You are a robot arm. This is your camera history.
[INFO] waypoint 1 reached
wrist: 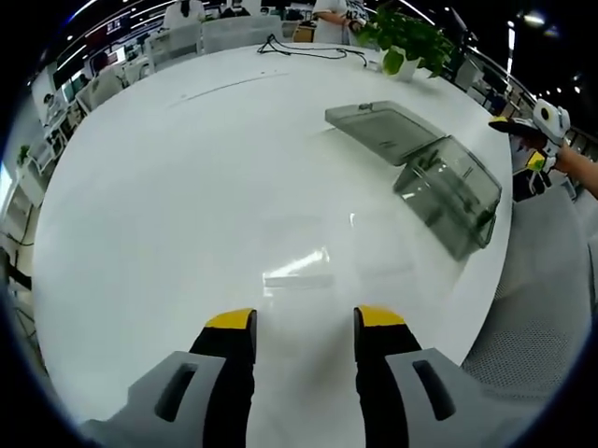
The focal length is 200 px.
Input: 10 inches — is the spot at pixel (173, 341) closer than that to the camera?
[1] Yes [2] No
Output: 1
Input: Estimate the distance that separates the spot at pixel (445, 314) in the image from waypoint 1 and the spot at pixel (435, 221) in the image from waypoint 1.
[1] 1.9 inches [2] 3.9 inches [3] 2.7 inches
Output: 2
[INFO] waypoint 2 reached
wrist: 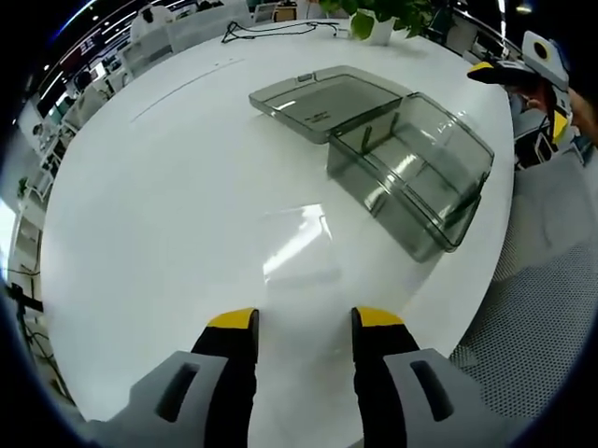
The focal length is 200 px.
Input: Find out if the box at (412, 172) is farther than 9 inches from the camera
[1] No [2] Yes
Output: 1
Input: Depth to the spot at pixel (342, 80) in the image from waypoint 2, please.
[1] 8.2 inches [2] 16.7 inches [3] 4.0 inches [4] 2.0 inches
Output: 1
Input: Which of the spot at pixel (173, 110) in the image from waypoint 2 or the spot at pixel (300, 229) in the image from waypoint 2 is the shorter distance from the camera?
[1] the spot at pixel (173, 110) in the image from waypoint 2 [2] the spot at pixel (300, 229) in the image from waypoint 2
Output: 2
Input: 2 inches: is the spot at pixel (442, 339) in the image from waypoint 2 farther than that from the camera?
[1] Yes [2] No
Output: 1
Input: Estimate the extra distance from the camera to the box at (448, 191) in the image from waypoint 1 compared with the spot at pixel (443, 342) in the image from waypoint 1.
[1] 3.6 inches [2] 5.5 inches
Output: 1
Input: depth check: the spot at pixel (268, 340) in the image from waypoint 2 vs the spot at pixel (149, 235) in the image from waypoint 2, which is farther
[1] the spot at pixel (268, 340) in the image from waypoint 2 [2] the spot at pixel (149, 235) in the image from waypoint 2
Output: 2
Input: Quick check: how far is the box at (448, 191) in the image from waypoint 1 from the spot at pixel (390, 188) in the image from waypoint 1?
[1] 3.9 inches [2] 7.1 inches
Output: 1
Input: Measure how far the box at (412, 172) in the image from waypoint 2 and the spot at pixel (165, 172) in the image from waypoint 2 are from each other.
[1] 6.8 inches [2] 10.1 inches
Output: 2
